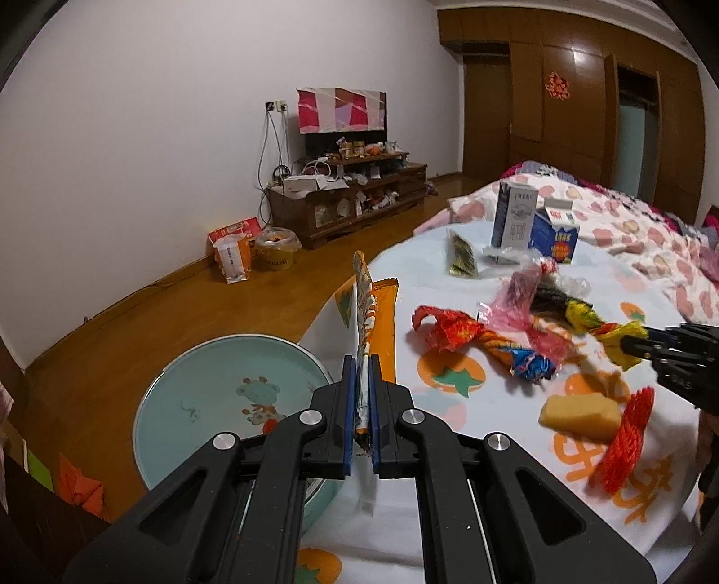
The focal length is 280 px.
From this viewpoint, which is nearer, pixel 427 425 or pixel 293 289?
pixel 427 425

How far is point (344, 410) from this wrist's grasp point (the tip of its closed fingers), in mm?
46

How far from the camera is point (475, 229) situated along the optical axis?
0.504 m

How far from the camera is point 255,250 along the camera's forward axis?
66.75 inches

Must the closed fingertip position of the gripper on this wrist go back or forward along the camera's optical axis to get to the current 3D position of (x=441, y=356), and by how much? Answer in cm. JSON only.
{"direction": "forward", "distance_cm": 12.0}

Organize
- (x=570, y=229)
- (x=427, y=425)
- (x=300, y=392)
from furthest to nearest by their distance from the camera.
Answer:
1. (x=570, y=229)
2. (x=300, y=392)
3. (x=427, y=425)

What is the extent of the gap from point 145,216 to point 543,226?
1.957m

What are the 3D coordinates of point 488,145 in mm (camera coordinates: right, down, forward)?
(1958, -2266, 3429)

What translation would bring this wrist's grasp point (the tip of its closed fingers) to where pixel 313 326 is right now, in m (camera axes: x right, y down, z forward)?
(-0.092, 0.028, 0.427)

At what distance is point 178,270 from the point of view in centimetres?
163.0

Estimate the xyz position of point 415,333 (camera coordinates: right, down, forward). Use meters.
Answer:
(0.057, 0.039, 0.279)

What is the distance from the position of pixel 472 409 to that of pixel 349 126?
233.7 centimetres

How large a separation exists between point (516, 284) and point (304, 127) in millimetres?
1972

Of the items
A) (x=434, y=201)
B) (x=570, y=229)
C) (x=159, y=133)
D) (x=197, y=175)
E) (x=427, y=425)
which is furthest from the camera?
(x=434, y=201)

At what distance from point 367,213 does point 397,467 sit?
7.118 ft

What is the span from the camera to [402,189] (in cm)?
241.2

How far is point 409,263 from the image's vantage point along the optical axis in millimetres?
393

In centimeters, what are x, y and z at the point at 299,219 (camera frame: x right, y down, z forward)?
(-40.1, -51.3, 180.0)

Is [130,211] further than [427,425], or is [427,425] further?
[130,211]

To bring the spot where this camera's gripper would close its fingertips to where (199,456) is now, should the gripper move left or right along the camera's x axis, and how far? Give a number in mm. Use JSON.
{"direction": "left", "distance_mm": 43}

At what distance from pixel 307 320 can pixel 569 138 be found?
11.331ft

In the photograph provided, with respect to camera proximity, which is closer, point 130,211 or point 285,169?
point 130,211

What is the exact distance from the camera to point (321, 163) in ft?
5.886

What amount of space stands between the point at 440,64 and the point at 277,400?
424.5cm

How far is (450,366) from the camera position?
241 mm

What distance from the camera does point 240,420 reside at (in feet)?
1.148

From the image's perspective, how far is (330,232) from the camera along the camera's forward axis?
190.4cm
